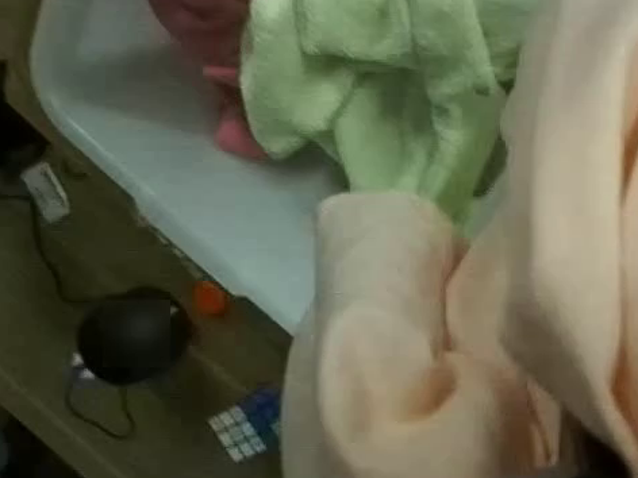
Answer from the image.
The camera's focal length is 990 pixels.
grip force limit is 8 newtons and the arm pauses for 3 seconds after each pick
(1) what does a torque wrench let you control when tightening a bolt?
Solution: how tightly it's turned
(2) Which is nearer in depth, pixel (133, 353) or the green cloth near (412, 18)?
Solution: green cloth near (412, 18)
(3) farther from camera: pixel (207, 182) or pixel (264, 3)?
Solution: pixel (207, 182)
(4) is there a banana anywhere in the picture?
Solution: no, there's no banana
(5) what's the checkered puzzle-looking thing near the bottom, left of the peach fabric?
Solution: a rubik's cube
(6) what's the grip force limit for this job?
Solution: the grip force limit is 8 newtons.
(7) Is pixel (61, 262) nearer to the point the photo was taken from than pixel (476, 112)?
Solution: No
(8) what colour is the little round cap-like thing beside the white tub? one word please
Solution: orange
